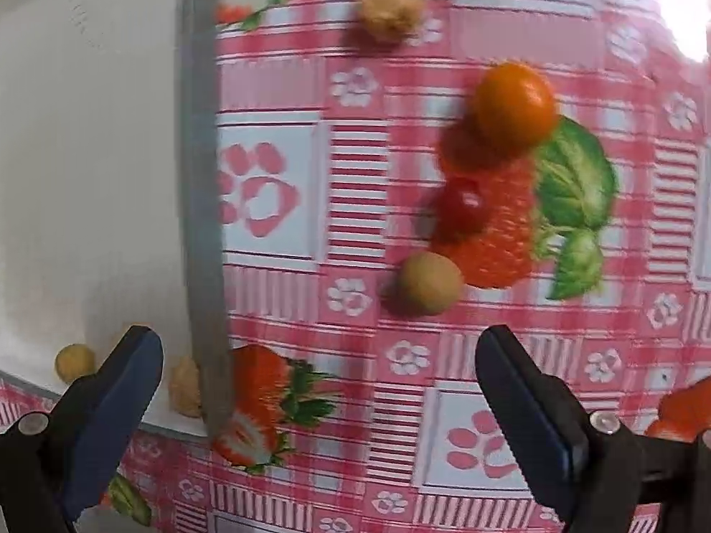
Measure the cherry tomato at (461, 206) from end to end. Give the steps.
Real size ≈ 2.2 cm
Edge pixels: (458, 177), (464, 235)
Apparent size = √((464 - 458)² + (235 - 177)²) = 58 px
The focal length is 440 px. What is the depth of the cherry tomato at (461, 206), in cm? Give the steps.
Distance = focal length × real size / apparent size = 440 × 2.2 / 58 = 16.7 cm
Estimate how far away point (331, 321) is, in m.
0.184
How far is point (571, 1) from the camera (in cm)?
14.0
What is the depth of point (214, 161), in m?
0.189
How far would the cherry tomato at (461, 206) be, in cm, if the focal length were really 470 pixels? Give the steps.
Distance = focal length × real size / apparent size = 470 × 2.2 / 58 = 17.8 cm
